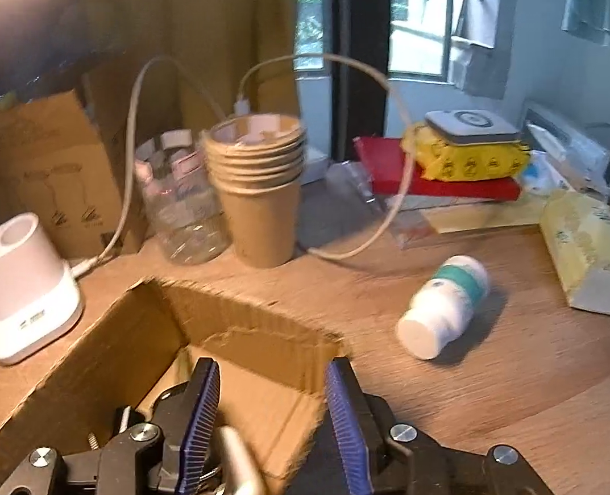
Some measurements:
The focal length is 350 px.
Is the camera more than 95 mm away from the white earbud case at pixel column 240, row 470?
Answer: yes
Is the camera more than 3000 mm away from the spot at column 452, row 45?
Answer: no
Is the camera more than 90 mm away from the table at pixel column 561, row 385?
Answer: yes
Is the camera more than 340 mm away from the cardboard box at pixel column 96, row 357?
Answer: no
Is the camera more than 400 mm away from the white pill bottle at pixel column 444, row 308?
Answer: no
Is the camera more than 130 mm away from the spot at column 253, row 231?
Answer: yes
